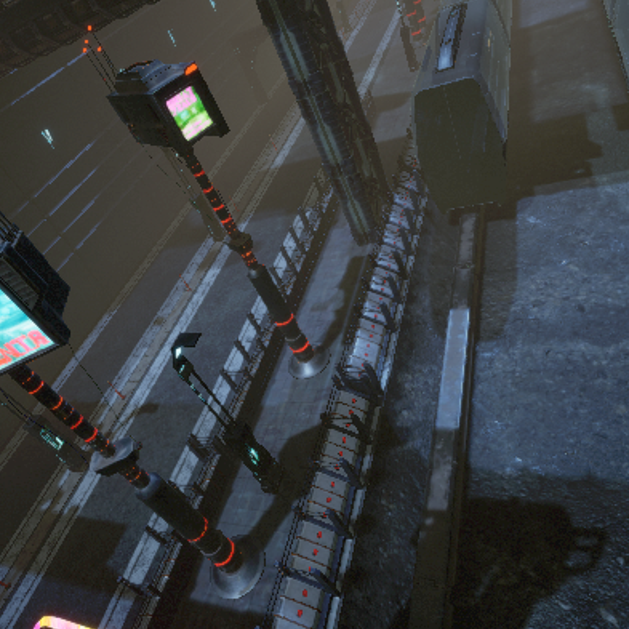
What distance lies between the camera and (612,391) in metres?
13.2

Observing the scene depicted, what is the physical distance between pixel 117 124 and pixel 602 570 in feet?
85.0

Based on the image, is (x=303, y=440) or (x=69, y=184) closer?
(x=303, y=440)

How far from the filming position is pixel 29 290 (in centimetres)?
631

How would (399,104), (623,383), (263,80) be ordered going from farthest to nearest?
(263,80), (399,104), (623,383)

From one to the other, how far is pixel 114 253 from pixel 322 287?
38.9 ft

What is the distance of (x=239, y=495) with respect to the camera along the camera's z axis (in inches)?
543

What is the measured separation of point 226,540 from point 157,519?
352 centimetres

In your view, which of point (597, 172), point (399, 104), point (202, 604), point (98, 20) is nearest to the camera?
point (202, 604)

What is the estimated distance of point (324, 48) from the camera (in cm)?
1730

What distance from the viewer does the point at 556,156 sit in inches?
829

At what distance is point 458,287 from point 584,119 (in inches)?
455

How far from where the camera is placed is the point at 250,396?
1552 centimetres

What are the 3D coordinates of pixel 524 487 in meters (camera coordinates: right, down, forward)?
(4.88, 4.02, 12.36)

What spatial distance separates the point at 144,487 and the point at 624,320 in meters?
13.1

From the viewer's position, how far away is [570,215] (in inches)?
720

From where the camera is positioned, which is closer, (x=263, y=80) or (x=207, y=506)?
(x=207, y=506)

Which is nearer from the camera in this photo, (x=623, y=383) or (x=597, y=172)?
(x=623, y=383)

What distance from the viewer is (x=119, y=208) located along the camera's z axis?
2489cm

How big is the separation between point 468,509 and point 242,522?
5561mm

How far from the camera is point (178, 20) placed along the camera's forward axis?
30188 millimetres

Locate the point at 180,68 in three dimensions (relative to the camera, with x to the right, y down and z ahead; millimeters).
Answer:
(-2698, -4933, 9944)

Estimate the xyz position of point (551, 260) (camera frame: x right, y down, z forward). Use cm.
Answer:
(776, -183, 1711)
